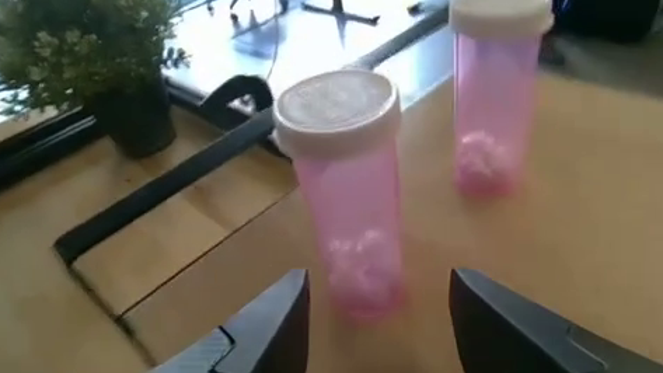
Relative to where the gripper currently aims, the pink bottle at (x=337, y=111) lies 0.012 m left and 0.042 m up.
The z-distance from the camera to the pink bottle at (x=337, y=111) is 0.090 m.
